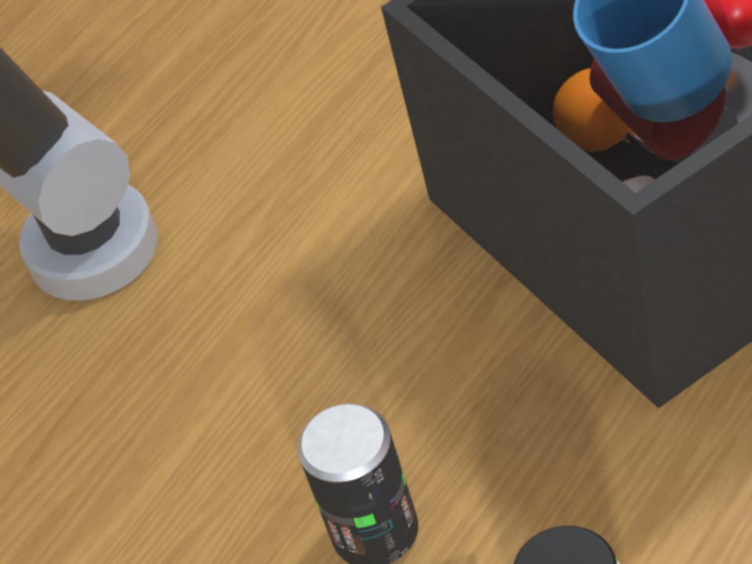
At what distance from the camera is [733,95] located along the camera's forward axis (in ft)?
5.218

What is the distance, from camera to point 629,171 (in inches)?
61.88

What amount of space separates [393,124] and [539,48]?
0.579ft

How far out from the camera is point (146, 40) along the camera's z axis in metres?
1.807

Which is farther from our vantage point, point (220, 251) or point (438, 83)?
point (220, 251)

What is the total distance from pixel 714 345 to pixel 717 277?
0.073 meters

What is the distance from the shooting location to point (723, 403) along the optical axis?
1.406 m

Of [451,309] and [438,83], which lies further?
[451,309]

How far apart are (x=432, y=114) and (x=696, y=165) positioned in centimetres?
27.3

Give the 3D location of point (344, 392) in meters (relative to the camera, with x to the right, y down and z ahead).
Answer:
(-0.025, 0.087, 1.482)

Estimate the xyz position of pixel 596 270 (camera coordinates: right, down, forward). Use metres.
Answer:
(0.160, -0.008, 1.363)

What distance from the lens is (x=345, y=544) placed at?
1.350 meters

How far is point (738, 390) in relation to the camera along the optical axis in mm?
1411

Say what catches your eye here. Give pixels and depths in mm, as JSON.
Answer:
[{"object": "can", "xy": [359, 484], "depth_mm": 1287}]

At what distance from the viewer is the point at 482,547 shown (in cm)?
136.5

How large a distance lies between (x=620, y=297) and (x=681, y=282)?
0.046 metres

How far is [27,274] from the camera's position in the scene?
1.634m

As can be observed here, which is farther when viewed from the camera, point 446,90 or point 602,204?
point 446,90
